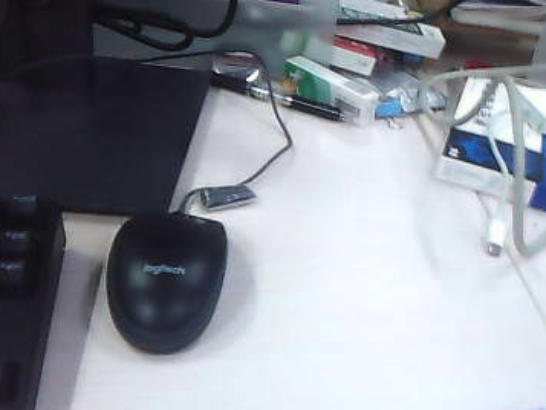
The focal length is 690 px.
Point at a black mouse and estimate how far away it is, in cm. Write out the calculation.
Position in the image: (165, 262)
Edges: (107, 283), (222, 283)
Apparent size = 222 - 107 = 115 px
True size ≈ 5.9 cm
Depth = focal length · true size / apparent size = 690 · 5.9 / 115 = 35.4 cm
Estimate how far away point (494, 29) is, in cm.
72.0
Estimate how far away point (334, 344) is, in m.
0.386
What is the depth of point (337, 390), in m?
0.360
